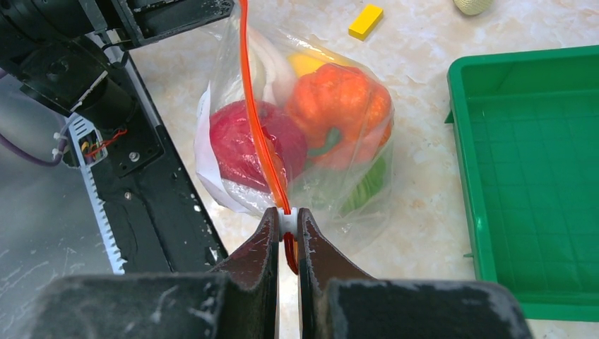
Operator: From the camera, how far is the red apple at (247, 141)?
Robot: 0.169 meters.
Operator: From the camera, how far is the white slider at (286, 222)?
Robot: 0.125 meters.
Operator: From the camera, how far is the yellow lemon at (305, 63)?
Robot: 0.209 meters.
